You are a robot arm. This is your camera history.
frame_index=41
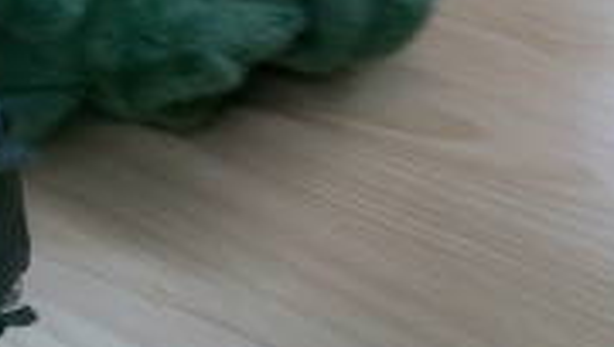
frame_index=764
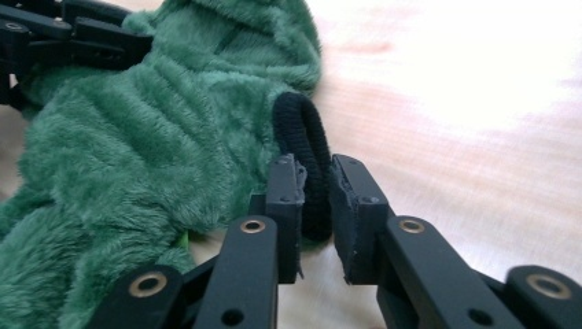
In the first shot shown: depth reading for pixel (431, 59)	260 millimeters.
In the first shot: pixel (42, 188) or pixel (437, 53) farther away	Pixel (437, 53).
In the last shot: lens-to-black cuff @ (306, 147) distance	102 millimeters.
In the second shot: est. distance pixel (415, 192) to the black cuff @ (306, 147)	50 millimeters.
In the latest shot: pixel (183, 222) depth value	108 millimeters.
